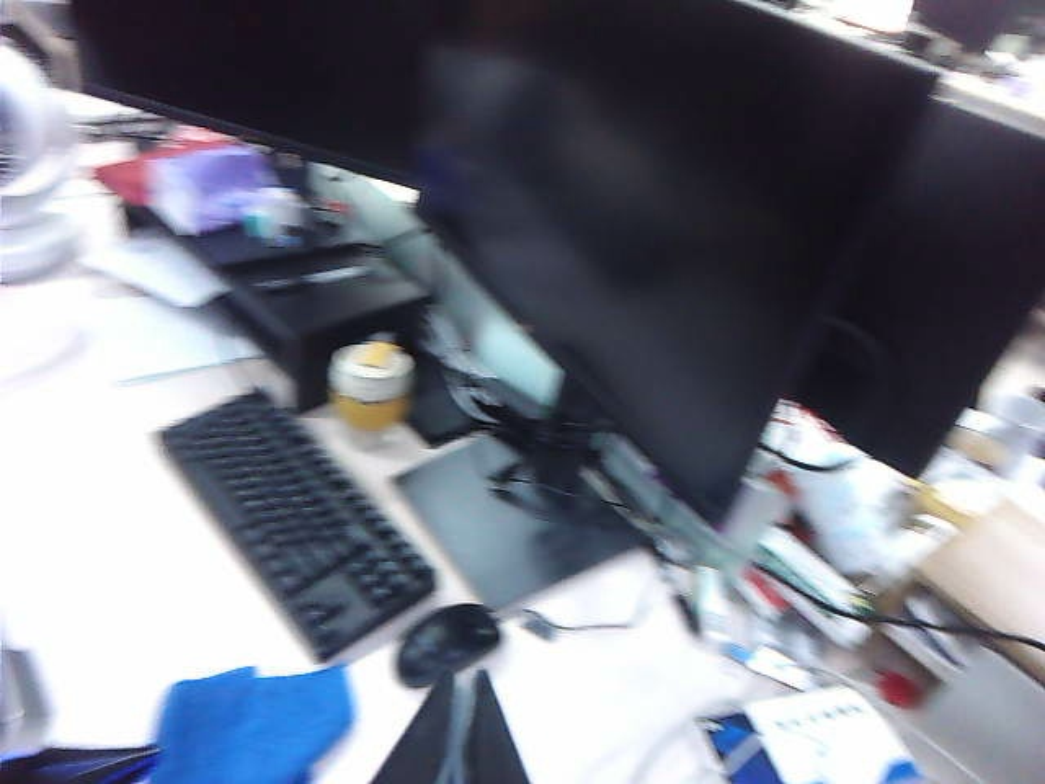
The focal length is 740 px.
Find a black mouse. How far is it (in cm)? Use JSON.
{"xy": [454, 636], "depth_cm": 69.3}
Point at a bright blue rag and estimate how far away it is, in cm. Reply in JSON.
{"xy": [234, 727], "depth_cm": 61.5}
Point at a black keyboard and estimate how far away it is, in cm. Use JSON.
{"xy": [338, 567], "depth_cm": 73.6}
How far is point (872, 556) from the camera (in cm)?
81.1
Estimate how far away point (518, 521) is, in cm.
85.1
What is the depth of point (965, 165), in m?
0.572
